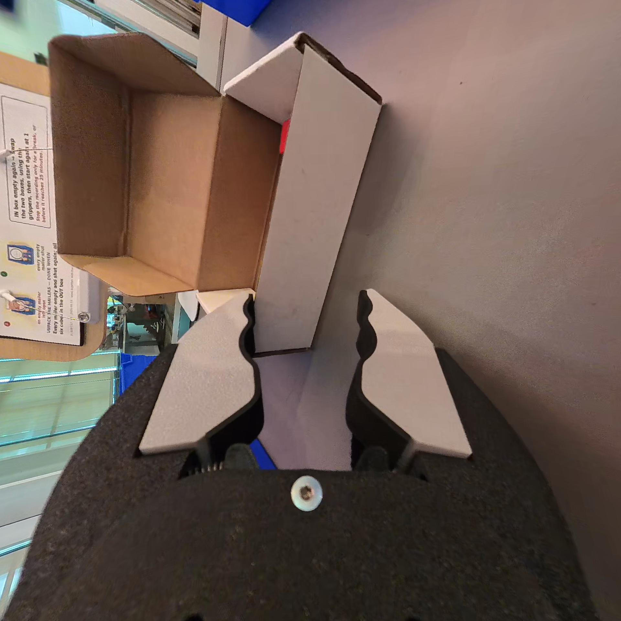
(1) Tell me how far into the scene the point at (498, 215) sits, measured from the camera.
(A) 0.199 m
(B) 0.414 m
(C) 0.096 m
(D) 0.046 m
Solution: (C)
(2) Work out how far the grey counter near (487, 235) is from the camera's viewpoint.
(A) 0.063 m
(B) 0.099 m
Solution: (B)
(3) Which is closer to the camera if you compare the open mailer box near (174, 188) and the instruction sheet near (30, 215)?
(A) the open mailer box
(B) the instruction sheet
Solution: (A)
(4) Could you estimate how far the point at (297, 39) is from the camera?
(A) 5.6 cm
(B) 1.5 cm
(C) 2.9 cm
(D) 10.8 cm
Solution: (D)
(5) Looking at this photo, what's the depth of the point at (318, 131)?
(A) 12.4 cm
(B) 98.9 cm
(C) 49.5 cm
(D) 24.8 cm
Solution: (A)
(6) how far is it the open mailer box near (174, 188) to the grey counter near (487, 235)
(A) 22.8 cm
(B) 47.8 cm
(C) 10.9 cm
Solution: (A)
